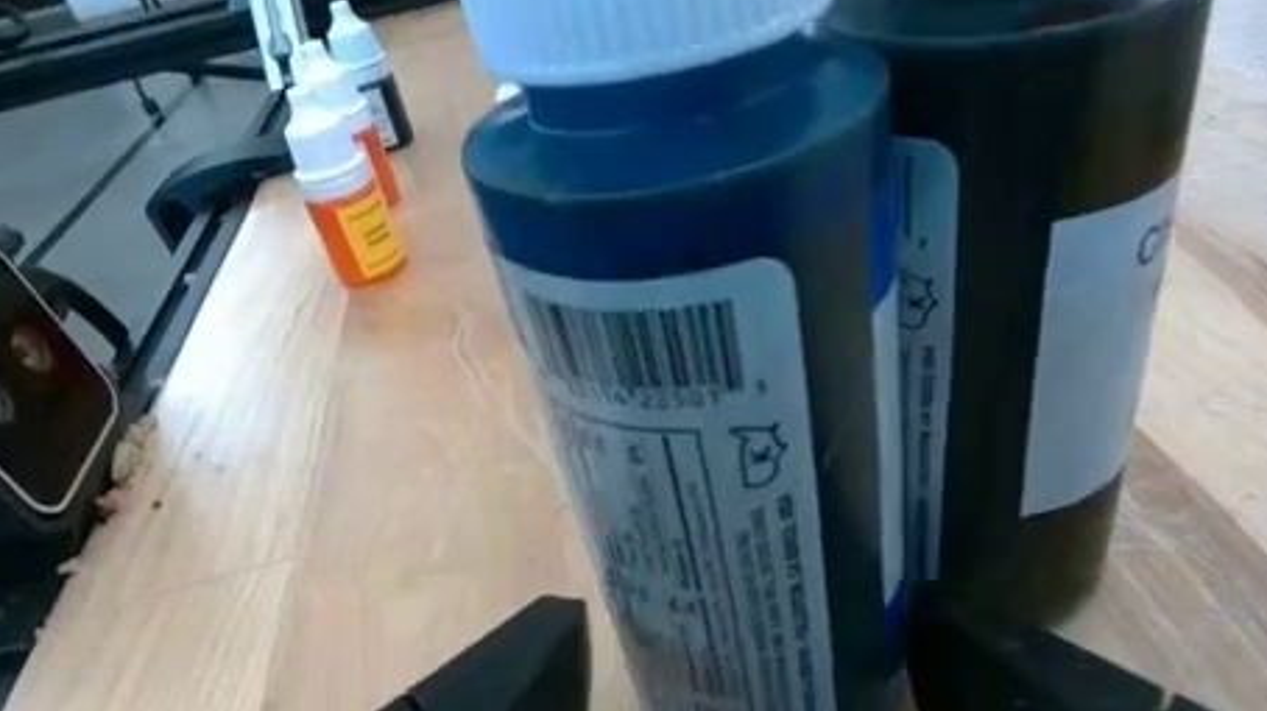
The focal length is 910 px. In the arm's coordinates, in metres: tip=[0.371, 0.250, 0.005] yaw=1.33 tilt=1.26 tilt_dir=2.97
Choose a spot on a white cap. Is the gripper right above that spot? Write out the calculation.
White cap: at (584, 20)
Where the gripper would land: (773, 691)
Error right in the picture ≈ -0.001 m
Error up in the picture ≈ -0.008 m (measured parallel to the ground, though from here the point appears above the landing spot)
Picture right, in the arm's axes = (cos(yaw), sin(yaw)) = (cos(1.33), sin(1.33)) = (0.238, 0.971)
Picture up, in the arm's axes = (-sin(yaw), cos(yaw)) = (-0.971, 0.238)
Move = error right × picture right + error up × picture up = -0.001 × (0.238, 0.971) + (-0.008) × (-0.971, 0.238) = (0.008, -0.003) m
Goal = tip + move = (0.371, 0.250) + (0.008, -0.003) = (0.379, 0.247) m
Distance to move = √(0.008² + (-0.003)²) = 0.009 m
Lined up (within 0.02 m)? 0.009 < 0.02, so yes
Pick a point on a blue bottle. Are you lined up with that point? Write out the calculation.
Blue bottle: at (676, 174)
Where the gripper would land: (773, 691)
Error right in the picture ≈ 0.003 m
Error up in the picture ≈ -0.012 m (measured parallel to the ground, though from here the point appears above the landing spot)
Picture right, in the arm's axes = (cos(yaw), sin(yaw)) = (cos(1.33), sin(1.33)) = (0.238, 0.971)
Picture up, in the arm's axes = (-sin(yaw), cos(yaw)) = (-0.971, 0.238)
Move = error right × picture right + error up × picture up = 0.003 × (0.238, 0.971) + (-0.012) × (-0.971, 0.238) = (0.012, 0.000) m
Goal = tip + move = (0.371, 0.250) + (0.012, 0.000) = (0.383, 0.250) m
Distance to move = √(0.012² + 0.000²) = 0.012 m
Lined up (within 0.02 m)? 0.012 < 0.02, so yes
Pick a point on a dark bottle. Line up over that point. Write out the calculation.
Dark bottle: at (1036, 43)
Where the gripper would land: (773, 691)
Error right in the picture ≈ 0.032 m
Error up in the picture ≈ 0.002 m
Picture right, in the arm's axes = (cos(yaw), sin(yaw)) = (cos(1.33), sin(1.33)) = (0.238, 0.971)
Picture up, in the arm's axes = (-sin(yaw), cos(yaw)) = (-0.971, 0.238)
Move = error right × picture right + error up × picture up = 0.032 × (0.238, 0.971) + 0.002 × (-0.971, 0.238) = (0.006, 0.032) m
Goal = tip + move = (0.371, 0.250) + (0.006, 0.032) = (0.377, 0.282) m
Distance to move = √(0.006² + 0.032²) = 0.033 m
Already lined up (within 0.02 m)? 0.033 ≥ 0.02, so no
